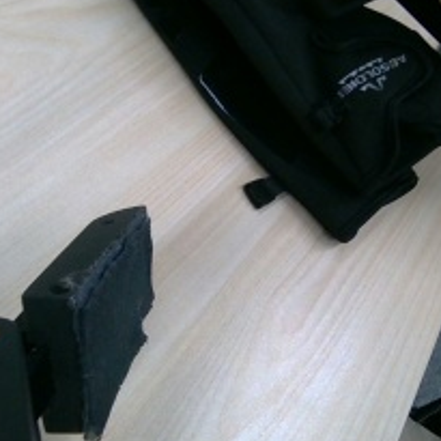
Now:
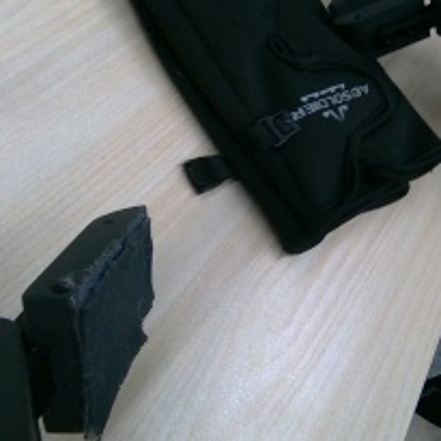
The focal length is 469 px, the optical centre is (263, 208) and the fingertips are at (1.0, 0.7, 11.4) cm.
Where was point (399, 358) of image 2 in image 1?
[398, 357]
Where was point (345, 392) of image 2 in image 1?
[350, 386]
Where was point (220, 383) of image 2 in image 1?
[240, 378]
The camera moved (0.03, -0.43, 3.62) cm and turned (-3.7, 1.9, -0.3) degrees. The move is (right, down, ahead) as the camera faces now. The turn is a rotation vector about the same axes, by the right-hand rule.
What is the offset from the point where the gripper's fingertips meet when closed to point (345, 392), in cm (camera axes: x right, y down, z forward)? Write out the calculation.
In image 1: (350, 386)
Lens distortion: small
With the camera's turn undone = (350, 386) rotated by (3.7, -1.9, 0.3) degrees = (331, 352)
Disparity in y = 352 − 392 = -40 px
Pixels from centre = 352 − 208 = 144 px
Depth = (focal length × move down − pixels from centre × move ahead) / disparity = (469 × (-0.43) − 144 × 3.62) / (-40) = (-201.67 − 521.28) / (-40) = -722.95 / (-40) = 18.1 cm
Right of the camera = (x − centre x) × depth / focal length = (345 − 263) × 18.1 / 469 = 3.2 cm
Down from the camera = (y − centre y) × depth / focal length = (392 − 208) × 18.1 / 469 = 7.1 cm
From the fingertips = (right, down, depth) − fingertips = (3.2, 7.1, 18.1) − (1.0, 0.7, 11.4) = (2.2, 6.4, 6.7) cm
Between the fingers? no
